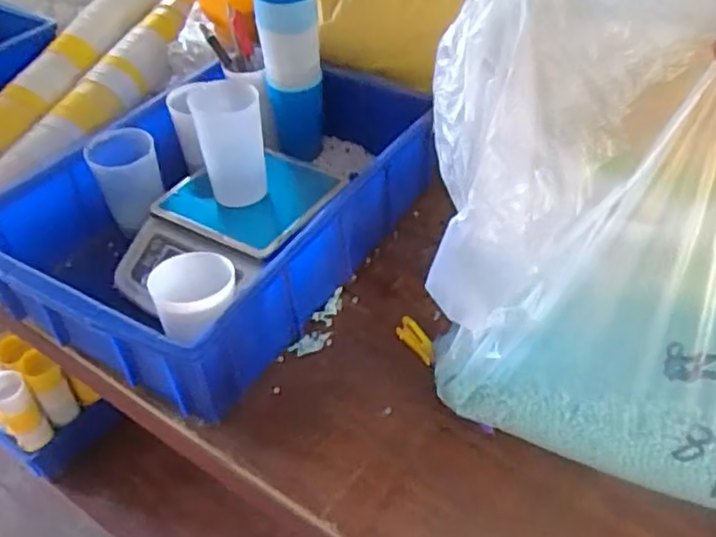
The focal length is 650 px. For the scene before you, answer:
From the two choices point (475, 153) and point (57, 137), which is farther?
point (57, 137)

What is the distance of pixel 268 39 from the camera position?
676 mm

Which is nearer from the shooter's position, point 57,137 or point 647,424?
point 647,424

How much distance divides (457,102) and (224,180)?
12.45 inches

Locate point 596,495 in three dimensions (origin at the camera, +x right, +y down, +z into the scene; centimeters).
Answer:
(17.8, 17.0, 47.9)

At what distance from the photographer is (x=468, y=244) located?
1.324ft

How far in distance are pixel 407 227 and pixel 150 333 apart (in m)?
0.327

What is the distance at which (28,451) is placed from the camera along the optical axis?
1342 mm

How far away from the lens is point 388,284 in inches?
25.57

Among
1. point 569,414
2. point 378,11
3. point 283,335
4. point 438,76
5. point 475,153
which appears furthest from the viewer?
point 378,11

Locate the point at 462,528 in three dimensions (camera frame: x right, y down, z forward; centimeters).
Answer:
(7.6, 18.7, 46.8)

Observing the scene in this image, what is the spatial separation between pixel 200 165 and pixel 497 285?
412mm

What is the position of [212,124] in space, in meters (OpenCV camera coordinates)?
(-0.129, -0.128, 0.591)

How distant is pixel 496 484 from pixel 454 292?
15.9 centimetres

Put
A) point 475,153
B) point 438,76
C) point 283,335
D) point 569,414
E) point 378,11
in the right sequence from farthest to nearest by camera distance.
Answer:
point 378,11 > point 283,335 > point 569,414 > point 438,76 > point 475,153

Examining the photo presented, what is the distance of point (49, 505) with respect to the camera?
5.035ft

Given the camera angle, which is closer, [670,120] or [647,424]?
[670,120]

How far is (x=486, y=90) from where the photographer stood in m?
0.338

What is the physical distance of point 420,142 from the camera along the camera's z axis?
2.271ft

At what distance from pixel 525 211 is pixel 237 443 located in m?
0.302

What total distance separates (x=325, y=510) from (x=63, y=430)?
1.045m

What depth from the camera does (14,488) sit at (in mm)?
1547

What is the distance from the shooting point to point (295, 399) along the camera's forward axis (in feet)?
1.855
